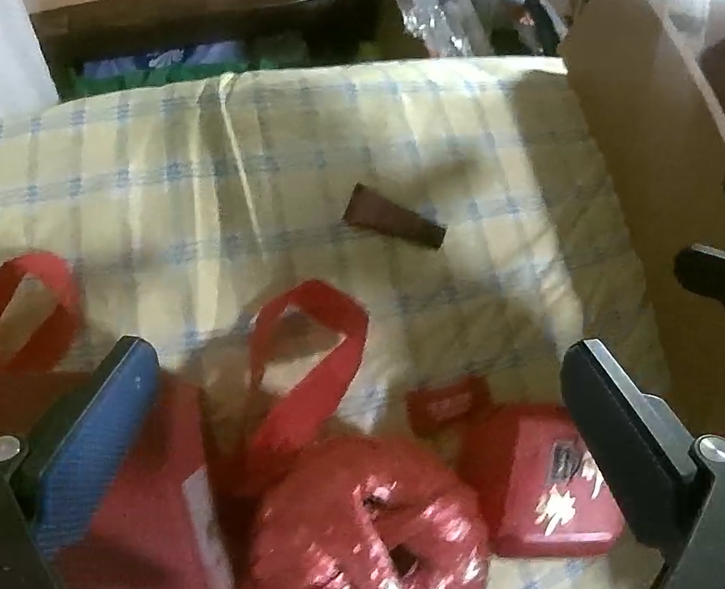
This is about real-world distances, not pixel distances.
Input: Based on this photo, what's the distance between the spot at (591, 19) and the spot at (283, 362)? A rough figure will do.
Output: Approximately 0.32 meters.
Input: At what distance from the camera does the spot at (321, 36) appear? A rough figure will do.
Output: Approximately 0.61 meters.
Input: Which has more distance from the camera: the spot at (591, 19) or the spot at (252, 565)?
Output: The spot at (591, 19).
Input: depth of the spot at (371, 300)
A rough figure will do.
Output: Approximately 0.27 meters.
Input: Taking 0.087 meters as the threshold, is the spot at (515, 476) beyond it from the camera?
Output: Yep.
Input: Give me the range from the camera to the spot at (106, 231). A rough figure will do.
Output: Approximately 0.24 meters.
